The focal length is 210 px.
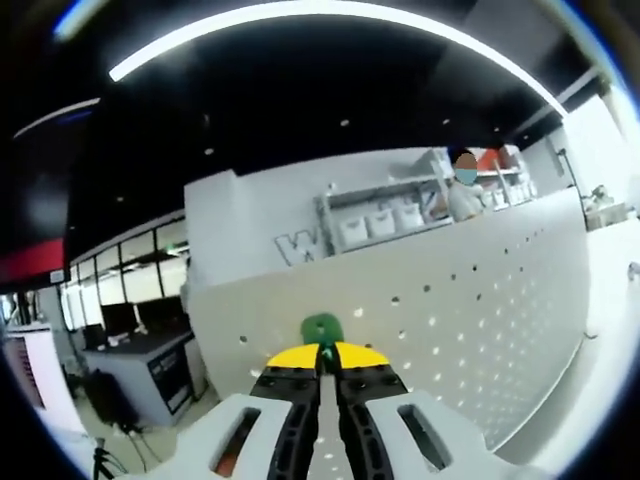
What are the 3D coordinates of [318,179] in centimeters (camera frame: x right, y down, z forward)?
(-6.0, -84.9, 269.3)

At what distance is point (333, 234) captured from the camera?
1.994 metres

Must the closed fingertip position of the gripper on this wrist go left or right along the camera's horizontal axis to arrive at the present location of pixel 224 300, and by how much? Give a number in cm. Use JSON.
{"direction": "left", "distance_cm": 6.1}

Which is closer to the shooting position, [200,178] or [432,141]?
[200,178]

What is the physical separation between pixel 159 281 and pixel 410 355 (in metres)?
3.948

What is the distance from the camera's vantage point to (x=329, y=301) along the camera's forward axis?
128 millimetres

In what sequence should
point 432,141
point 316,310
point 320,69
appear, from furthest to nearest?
point 432,141 > point 320,69 > point 316,310

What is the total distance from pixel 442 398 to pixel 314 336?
0.434ft

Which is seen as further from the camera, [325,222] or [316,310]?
[325,222]

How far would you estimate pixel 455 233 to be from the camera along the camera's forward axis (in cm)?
14.2

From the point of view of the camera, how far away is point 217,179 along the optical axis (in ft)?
7.714

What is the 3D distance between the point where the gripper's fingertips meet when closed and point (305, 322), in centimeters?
0.9

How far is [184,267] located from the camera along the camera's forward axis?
2916 mm

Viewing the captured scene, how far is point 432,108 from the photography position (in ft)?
6.700

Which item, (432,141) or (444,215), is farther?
(432,141)

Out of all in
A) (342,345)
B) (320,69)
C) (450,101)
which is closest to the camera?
(342,345)

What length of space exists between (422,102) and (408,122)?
0.376m

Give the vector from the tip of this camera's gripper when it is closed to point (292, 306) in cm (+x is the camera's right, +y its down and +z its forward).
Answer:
(-1.6, -1.2, 0.2)

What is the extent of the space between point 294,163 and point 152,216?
2.525 m

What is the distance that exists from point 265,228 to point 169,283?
81.24 inches

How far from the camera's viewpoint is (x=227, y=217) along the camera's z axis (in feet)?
7.523

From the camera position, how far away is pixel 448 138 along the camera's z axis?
2.679 meters

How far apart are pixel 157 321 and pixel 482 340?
11.282 ft

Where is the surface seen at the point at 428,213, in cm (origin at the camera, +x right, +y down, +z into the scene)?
(140.1, -41.0, 255.8)

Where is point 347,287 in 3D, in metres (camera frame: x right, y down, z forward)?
(0.015, 0.027, 0.130)

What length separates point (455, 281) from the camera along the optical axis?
0.137 m

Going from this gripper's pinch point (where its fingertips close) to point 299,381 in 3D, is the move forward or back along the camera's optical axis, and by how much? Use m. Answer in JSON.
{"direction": "back", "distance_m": 0.056}
